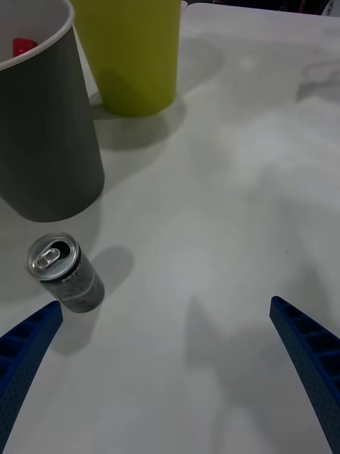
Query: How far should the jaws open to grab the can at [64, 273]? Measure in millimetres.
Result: roughly 50 mm
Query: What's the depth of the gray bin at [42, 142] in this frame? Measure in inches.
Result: roughly 11.8 in
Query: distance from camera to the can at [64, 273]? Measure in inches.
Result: roughly 10.2 in
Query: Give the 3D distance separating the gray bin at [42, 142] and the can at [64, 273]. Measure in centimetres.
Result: roughly 14.5 cm
